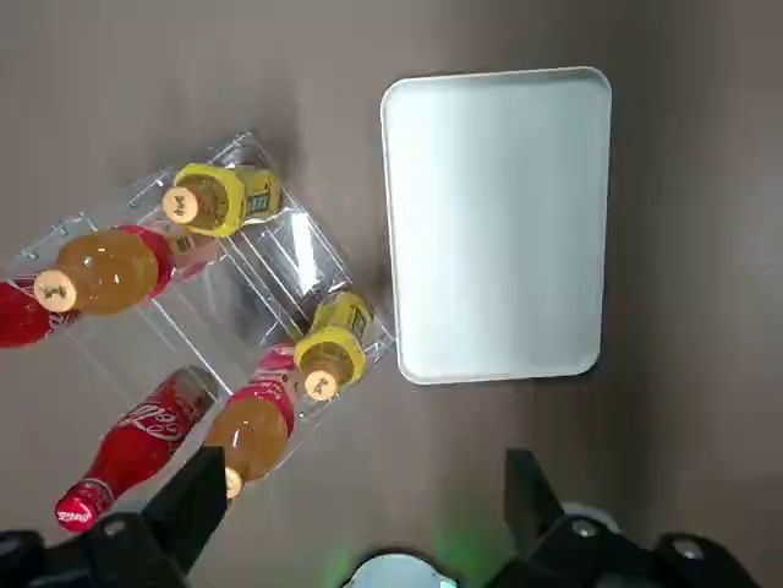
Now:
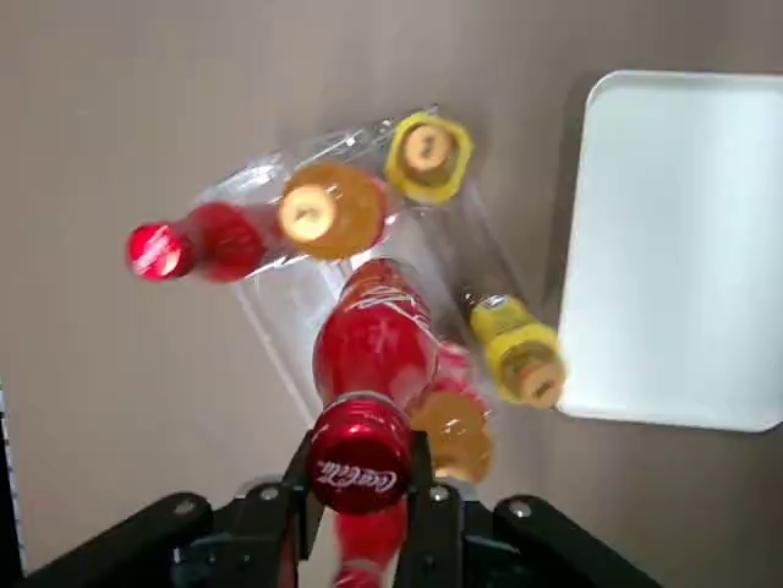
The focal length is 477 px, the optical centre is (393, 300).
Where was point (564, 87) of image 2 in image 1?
[360, 100]
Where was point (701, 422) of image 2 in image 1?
[531, 373]
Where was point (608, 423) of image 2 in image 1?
[454, 386]
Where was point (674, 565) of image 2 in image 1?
hidden
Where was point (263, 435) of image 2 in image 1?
hidden
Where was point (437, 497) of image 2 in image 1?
on the gripper
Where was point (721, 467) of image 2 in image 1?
[554, 408]
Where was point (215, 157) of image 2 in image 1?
[60, 203]
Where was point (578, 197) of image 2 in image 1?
[390, 196]
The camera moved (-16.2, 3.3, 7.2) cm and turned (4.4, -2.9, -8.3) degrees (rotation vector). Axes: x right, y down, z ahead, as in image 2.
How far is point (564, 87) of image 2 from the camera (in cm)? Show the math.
Match in image 1: (360, 100)
Lens distortion: small
Without the rotation = (360, 100) rotated by (-4.4, 2.9, 8.3) degrees = (410, 141)
Shift in x = 410 - 564 = -154 px
Pixels from centre = 410 - 393 = 17 px
Depth = (focal length · move right - pixels from centre · move ahead) / shift = (477 · (-16.2) - 17 · 7.2) / (-154) = (-7727.4 - 122.4) / (-154) = -7849.8 / (-154) = 51.0 cm
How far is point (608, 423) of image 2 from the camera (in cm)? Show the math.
Match in image 1: (454, 386)
Lens distortion: small
Without the rotation = (454, 386) rotated by (-4.4, 2.9, 8.3) degrees = (464, 435)
Shift in x = 464 - 608 = -144 px
Pixels from centre = 464 - 393 = 71 px
Depth = (focal length · move right - pixels from centre · move ahead) / shift = (477 · (-16.2) - 71 · 7.2) / (-144) = (-7727.4 - 511.2) / (-144) = -8238.6 / (-144) = 57.2 cm
